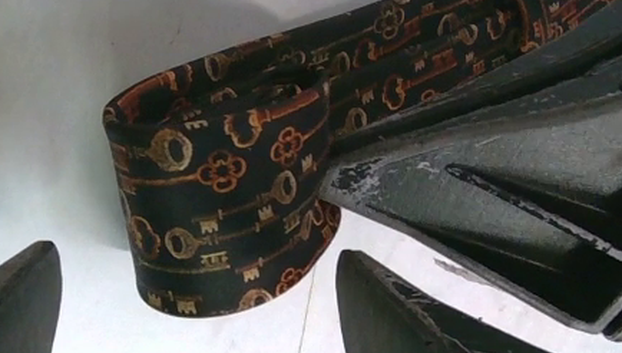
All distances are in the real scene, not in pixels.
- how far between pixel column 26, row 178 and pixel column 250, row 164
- approximately 6.0 cm
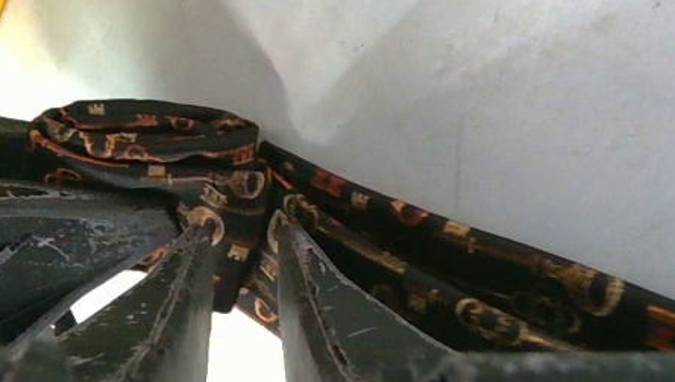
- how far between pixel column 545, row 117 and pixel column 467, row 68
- approximately 1.6 cm
